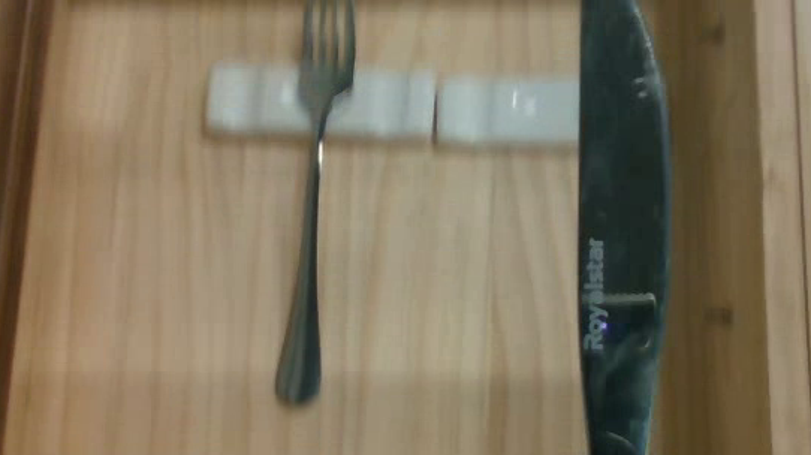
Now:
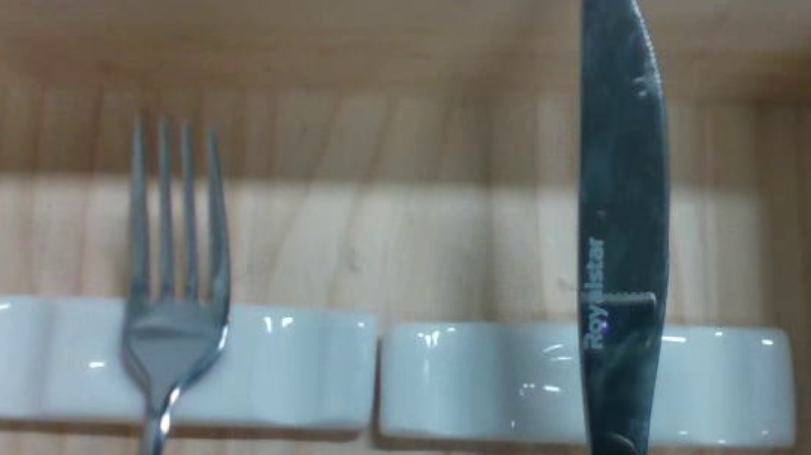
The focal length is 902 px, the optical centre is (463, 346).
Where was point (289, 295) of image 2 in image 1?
[387, 68]
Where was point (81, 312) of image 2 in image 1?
[276, 71]
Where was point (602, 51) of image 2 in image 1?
moved
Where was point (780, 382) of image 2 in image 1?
hidden
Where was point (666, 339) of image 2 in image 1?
hidden
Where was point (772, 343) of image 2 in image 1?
hidden
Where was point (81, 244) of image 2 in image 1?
[272, 40]
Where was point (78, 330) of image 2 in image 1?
[274, 81]
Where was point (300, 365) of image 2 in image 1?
[393, 102]
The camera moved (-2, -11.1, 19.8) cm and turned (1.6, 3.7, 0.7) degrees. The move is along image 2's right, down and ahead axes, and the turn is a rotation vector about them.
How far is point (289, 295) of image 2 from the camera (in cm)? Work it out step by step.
Same point in image 1: (387, 68)
Lens distortion: small
Without the rotation = (387, 68) rotated by (-1.6, -3.7, -0.7) degrees = (326, 95)
Parallax in y = 95 - 295 = -200 px
Pixels from centre = 95 - 346 = -251 px
Depth = (focal length * move down - pixels from centre * move ahead) / parallax = (902 * (-11.1) - (-251) * 19.8) / (-200) = (-10012.2 - (-4969.8)) / (-200) = -5042.4 / (-200) = 25.2 cm
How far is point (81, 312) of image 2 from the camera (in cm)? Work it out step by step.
Same point in image 1: (276, 71)
Lens distortion: small
Without the rotation = (276, 71) rotated by (-1.6, -3.7, -0.7) degrees = (213, 97)
Parallax in y = 97 - 312 = -215 px
Pixels from centre = 97 - 346 = -249 px
Depth = (focal length * move down - pixels from centre * move ahead) / parallax = (902 * (-11.1) - (-249) * 19.8) / (-215) = (-10012.2 - (-4930.2)) / (-215) = -5082 / (-215) = 23.6 cm
